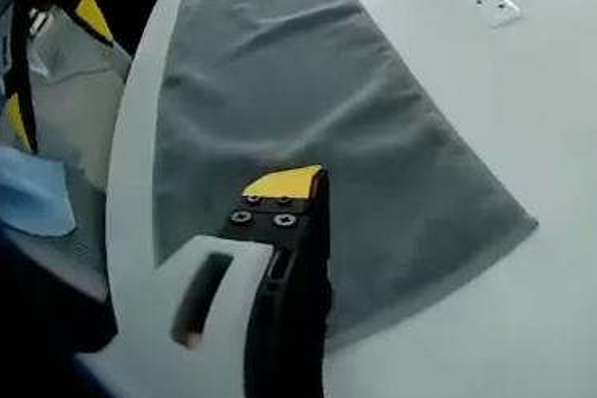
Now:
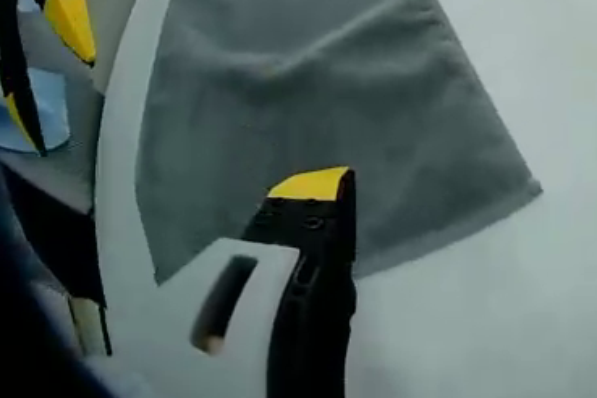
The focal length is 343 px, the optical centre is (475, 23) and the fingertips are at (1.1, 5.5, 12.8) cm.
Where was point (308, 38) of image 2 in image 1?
[303, 123]
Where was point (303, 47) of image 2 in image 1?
[300, 132]
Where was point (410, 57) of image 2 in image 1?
[400, 130]
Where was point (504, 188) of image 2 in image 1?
[503, 228]
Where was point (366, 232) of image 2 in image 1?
[387, 282]
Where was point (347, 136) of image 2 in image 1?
[353, 205]
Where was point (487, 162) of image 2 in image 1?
[485, 210]
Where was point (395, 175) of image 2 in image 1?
[405, 232]
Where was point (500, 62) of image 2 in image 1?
[479, 124]
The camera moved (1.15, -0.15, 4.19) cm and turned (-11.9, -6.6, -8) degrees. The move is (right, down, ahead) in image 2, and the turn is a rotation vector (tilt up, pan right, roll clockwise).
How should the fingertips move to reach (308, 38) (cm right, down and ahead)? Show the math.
Same point in image 1: (303, 123)
Lens distortion: too large to triangulate
Estimated depth ~ 29.2 cm
Right of the camera ~ -15.6 cm
Down from the camera ~ 1.3 cm
Offset = (right, down, depth) - fingertips = (-15.6, 1.3, 29.2) - (1.1, 5.5, 12.8) = (-16.7, -4.2, 16.4) cm
Between the fingers? no
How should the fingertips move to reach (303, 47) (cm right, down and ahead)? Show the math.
Same point in image 1: (300, 132)
Lens distortion: too large to triangulate
Estimated depth ~ 28.4 cm
Right of the camera ~ -15.7 cm
Down from the camera ~ 2.2 cm
Offset = (right, down, depth) - fingertips = (-15.7, 2.2, 28.4) - (1.1, 5.5, 12.8) = (-16.8, -3.3, 15.6) cm
Between the fingers? no
